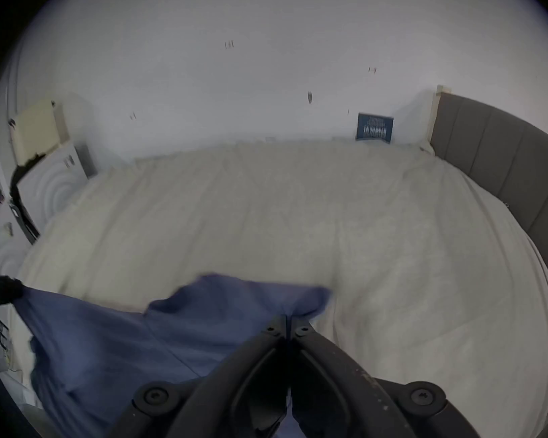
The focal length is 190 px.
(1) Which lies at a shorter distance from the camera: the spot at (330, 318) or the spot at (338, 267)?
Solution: the spot at (330, 318)
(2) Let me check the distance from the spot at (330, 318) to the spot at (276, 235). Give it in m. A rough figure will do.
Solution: 0.15 m
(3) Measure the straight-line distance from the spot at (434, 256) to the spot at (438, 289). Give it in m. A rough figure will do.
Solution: 0.06 m
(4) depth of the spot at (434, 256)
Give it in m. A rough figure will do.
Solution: 0.23 m
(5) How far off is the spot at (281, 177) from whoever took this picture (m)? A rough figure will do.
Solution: 0.47 m
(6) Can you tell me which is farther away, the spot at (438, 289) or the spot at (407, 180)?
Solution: the spot at (407, 180)
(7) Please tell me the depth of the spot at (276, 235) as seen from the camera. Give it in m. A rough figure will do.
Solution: 0.31 m
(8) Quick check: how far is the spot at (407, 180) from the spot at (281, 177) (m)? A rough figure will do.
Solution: 0.33 m
